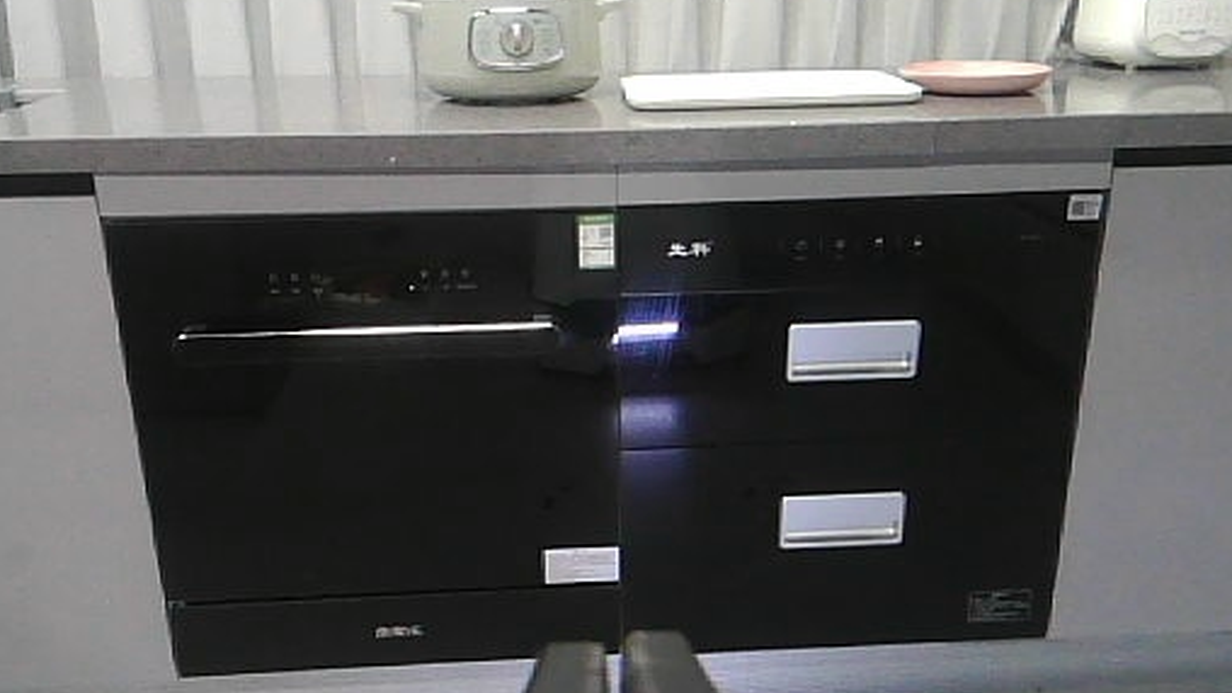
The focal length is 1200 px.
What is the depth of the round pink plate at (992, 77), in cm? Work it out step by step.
Physical size ≈ 17.9 cm
Opposite edges: (903, 77), (1046, 77)
Size in the image = 1046 - 903 = 143 px
Depth = focal length * physical size / size in the image = 1200 * 17.9 / 143 = 150.2 cm
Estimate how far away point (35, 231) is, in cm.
136.2
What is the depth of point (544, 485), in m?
1.531
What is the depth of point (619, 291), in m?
1.442
